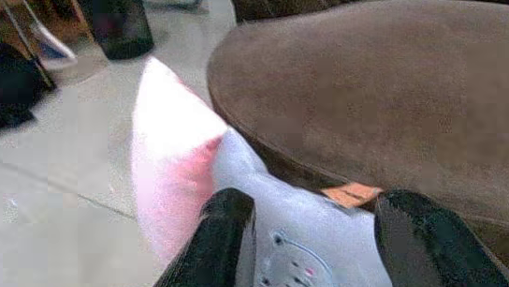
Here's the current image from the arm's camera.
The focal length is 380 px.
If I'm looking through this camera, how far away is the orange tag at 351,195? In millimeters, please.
Around 369 mm.

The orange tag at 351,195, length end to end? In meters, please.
It's 0.050 m long.

